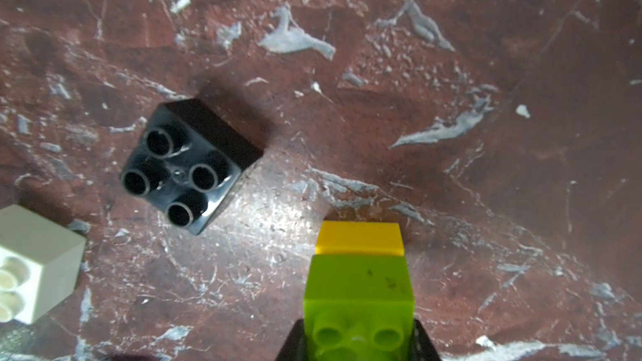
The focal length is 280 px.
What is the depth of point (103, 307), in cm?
13.7
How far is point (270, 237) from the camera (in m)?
0.12
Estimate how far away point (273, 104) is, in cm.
10.5
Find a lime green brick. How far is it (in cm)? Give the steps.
Pixel: (358, 297)
Edge pixels: (304, 319), (412, 322)
Apparent span = √((412 − 304)² + (322 − 319)²) = 108 px
Real span ≈ 3.1 cm
Distance from the camera = focal length × real span / apparent span = 280 × 3.1 / 108 = 8.0 cm
